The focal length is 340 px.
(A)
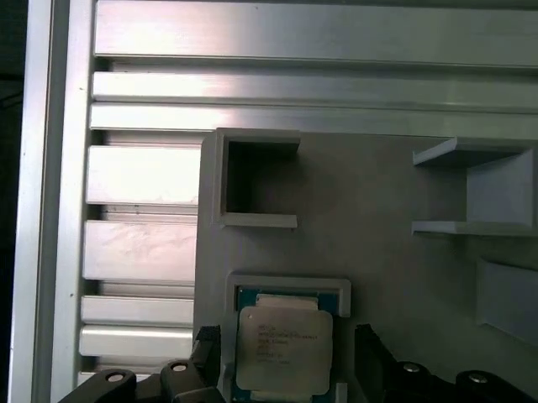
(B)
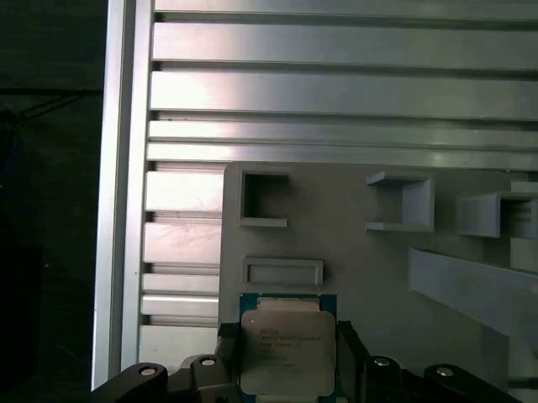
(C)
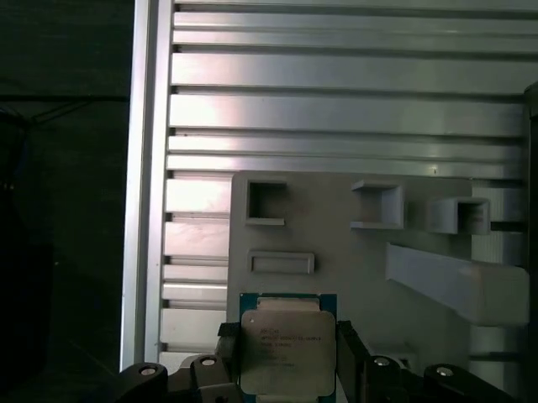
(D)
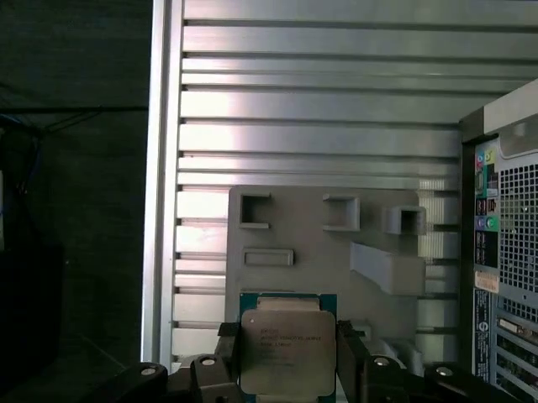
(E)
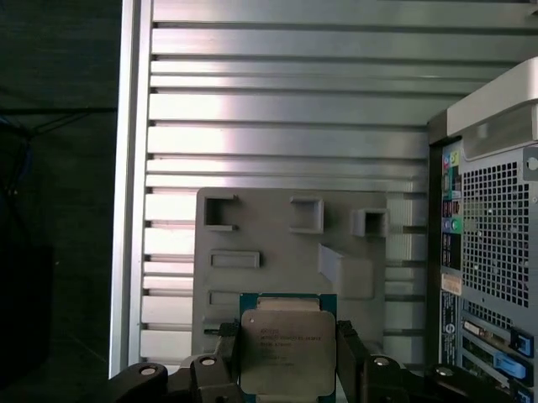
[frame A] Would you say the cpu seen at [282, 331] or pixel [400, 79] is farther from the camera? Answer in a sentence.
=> Pixel [400, 79] is the farther one.
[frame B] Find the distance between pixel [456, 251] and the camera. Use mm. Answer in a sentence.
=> I'd estimate 249mm.
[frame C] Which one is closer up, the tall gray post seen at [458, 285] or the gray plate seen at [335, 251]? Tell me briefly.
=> Should be the tall gray post.
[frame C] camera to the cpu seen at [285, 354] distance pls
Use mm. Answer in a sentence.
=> I'd say 150mm.
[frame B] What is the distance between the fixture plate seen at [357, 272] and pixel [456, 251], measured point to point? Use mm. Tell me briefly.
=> Just about 77mm.
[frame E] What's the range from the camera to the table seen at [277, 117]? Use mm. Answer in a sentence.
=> The depth is 393mm.
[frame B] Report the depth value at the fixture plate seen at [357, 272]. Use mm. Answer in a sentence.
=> The fixture plate seen at [357, 272] sits about 249mm away.
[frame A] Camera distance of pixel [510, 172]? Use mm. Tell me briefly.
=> Maybe 137mm.
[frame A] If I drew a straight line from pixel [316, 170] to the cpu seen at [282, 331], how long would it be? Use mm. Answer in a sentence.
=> They're about 79mm apart.
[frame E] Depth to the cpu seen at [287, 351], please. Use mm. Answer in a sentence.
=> It's 149mm away.
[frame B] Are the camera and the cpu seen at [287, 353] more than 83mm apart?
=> Yep.
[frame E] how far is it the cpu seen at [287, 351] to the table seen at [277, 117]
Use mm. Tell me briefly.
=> Best guess: 297mm.
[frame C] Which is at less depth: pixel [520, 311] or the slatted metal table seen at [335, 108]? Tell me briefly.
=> Going with pixel [520, 311].
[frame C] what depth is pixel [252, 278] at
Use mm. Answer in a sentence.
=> The depth is 297mm.
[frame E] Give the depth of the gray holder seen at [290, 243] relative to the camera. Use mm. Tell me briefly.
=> Looks like 381mm.
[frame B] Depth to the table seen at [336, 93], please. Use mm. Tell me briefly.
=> Estimated at 261mm.
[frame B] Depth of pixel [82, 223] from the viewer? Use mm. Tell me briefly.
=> Depth: 1110mm.
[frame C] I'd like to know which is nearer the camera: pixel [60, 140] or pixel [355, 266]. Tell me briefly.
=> Pixel [355, 266], it seems.
